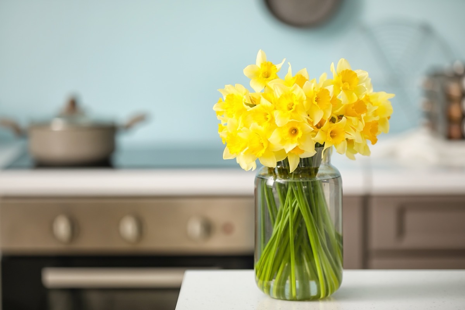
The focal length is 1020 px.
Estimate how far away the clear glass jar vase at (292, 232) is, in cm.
175.5
